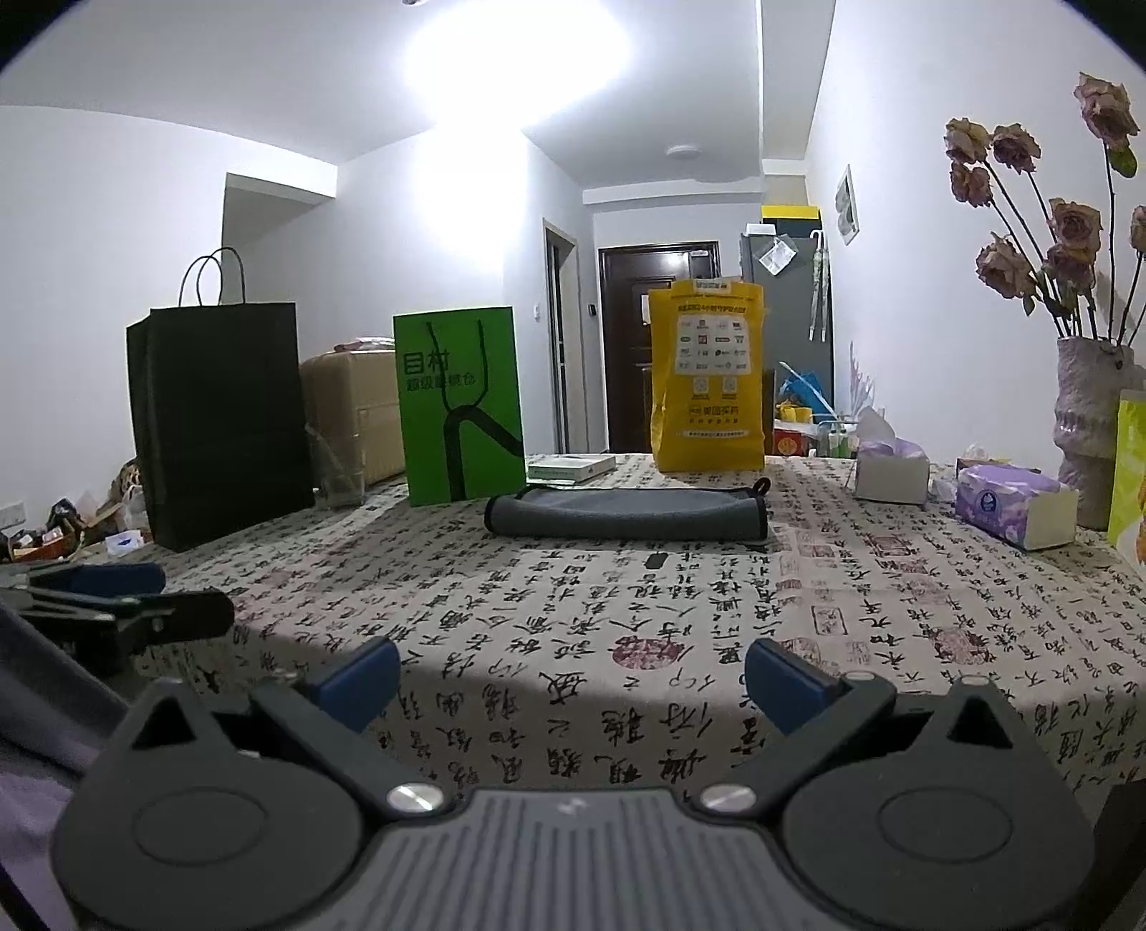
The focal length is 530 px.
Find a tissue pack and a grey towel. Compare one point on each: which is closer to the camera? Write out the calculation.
Tissue pack: at (1024, 508), depth ~ 39.8 cm
Grey towel: at (538, 512), depth ~ 55.5 cm
Compare the depths: 39.8 < 55.5
Closer to the camera: tissue pack
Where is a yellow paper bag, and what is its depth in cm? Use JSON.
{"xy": [706, 425], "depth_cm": 81.8}
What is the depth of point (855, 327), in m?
2.314
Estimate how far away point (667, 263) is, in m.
4.666
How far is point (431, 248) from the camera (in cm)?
306.3
